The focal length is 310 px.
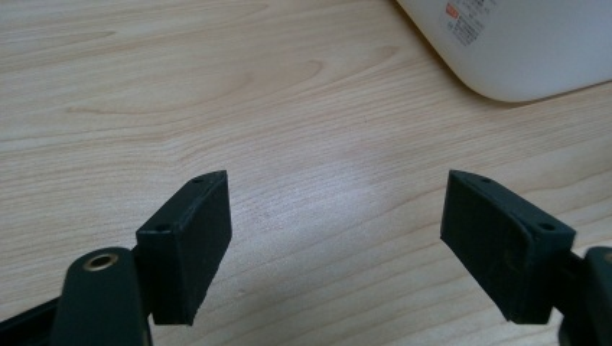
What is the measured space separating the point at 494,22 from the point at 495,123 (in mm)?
55

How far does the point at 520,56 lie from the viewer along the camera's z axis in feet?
0.462

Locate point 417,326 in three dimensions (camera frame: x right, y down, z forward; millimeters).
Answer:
(43, 60, 121)

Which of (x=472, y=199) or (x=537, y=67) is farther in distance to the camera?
(x=537, y=67)

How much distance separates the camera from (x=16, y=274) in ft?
0.410

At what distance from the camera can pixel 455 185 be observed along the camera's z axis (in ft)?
0.303

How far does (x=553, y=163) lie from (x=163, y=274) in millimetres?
185

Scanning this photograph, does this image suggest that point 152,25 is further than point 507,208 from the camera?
Yes

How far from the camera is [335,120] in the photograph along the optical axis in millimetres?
168

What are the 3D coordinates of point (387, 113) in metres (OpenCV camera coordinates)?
(0.044, -0.033, 0.172)

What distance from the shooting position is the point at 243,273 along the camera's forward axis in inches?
5.06

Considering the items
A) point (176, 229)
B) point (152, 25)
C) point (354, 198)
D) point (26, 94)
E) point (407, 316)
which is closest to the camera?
point (176, 229)

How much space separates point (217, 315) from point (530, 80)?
176 mm

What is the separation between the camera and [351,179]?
15.1 centimetres

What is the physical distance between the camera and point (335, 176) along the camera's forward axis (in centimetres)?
15.2

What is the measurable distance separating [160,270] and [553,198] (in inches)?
6.80

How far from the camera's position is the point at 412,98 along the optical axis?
0.177 metres

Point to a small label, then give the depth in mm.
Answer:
[469,15], 149 mm
